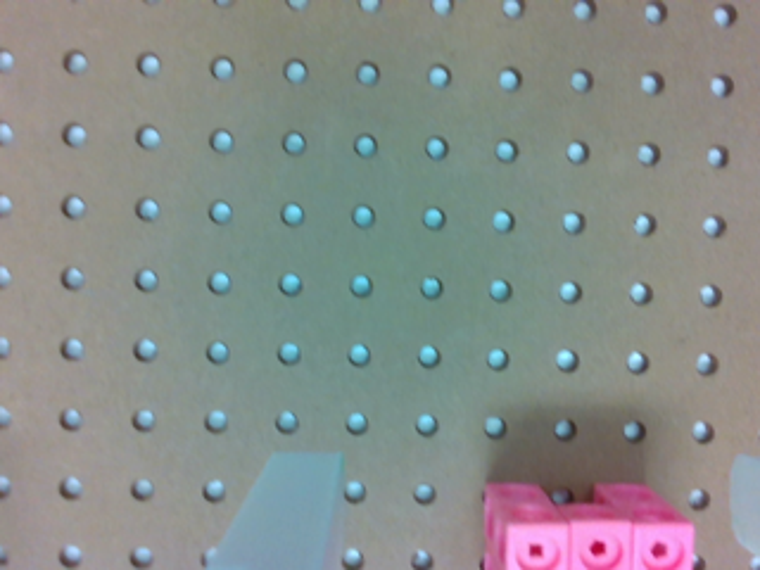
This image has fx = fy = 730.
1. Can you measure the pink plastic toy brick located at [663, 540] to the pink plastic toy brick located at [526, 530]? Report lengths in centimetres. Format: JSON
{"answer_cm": 4.4}
